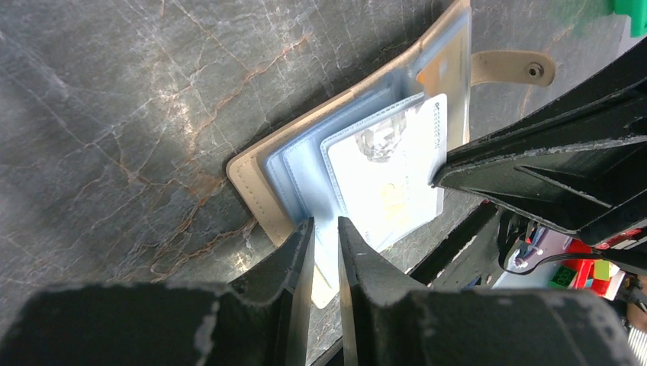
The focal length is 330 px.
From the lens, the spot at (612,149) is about 145 millimeters away.
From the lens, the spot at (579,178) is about 157 millimeters away.
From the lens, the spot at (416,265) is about 258 millimeters away.
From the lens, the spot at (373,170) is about 147 millimeters away.
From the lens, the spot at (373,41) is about 150 millimeters away.
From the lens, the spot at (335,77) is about 142 millimeters away.
